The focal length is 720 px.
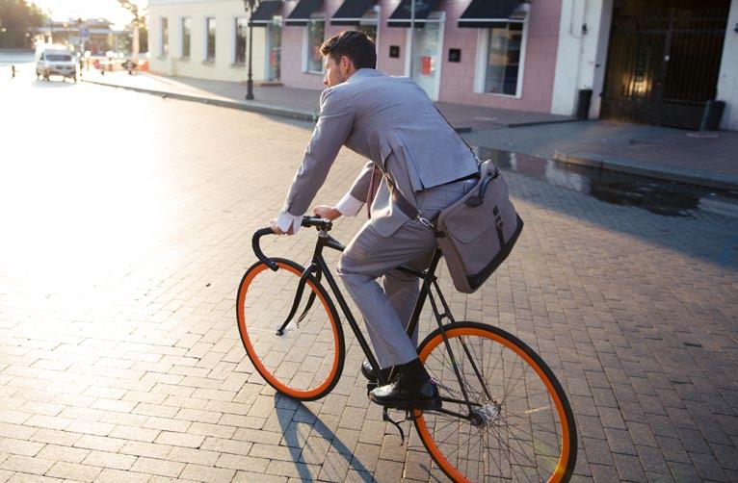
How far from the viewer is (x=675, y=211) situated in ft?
31.2

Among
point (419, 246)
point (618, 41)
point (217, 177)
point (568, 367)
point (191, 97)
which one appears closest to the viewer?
point (419, 246)

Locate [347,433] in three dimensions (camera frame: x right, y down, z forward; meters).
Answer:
(-0.11, 0.94, 3.56)

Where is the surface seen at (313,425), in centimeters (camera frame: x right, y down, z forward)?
(-28, 92, 362)

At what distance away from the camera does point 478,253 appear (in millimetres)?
2879

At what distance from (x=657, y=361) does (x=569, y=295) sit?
1.29 m

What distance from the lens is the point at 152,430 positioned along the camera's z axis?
3.50 meters

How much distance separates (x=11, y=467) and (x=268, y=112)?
19285mm

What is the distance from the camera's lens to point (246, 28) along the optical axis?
34.6m

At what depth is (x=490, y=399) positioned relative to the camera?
3.09 meters

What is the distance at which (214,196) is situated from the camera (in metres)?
8.98

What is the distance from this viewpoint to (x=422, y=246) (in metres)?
3.03

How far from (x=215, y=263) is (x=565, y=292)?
9.64 feet

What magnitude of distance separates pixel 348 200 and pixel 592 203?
6907 mm

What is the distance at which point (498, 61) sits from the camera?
75.3 feet

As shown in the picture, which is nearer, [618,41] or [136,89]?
[618,41]

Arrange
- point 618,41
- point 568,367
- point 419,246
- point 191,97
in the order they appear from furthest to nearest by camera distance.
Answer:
point 191,97 > point 618,41 > point 568,367 > point 419,246

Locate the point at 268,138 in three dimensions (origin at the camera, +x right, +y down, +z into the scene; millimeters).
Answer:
(-2130, -2191, 15328)

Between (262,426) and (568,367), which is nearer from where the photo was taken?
(262,426)

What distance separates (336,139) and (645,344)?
2876mm

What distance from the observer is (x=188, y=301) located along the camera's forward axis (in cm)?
527

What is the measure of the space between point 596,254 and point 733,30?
1329cm

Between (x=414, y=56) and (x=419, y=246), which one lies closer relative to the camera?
(x=419, y=246)
